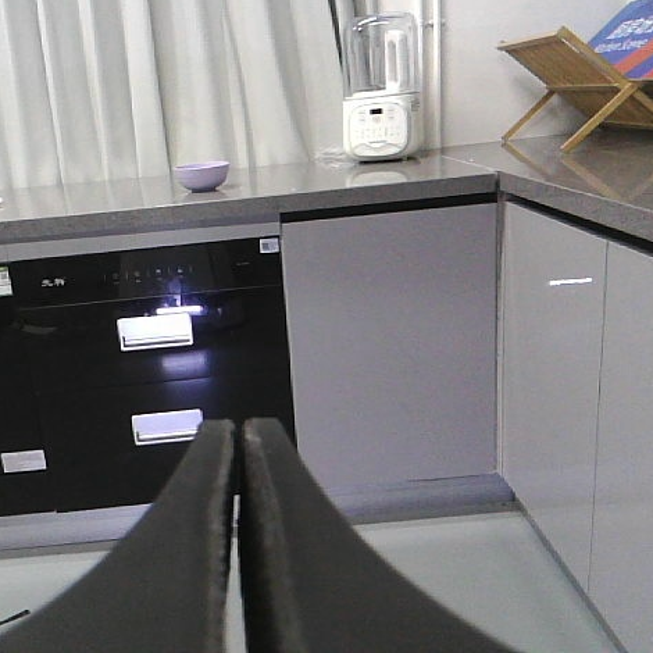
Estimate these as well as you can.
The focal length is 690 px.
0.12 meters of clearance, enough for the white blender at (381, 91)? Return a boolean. false
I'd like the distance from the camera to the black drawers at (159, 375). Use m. 1.510 meters
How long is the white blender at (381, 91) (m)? 0.346 meters
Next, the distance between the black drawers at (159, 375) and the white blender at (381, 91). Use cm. 88.6 centimeters
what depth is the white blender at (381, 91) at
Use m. 1.715 meters
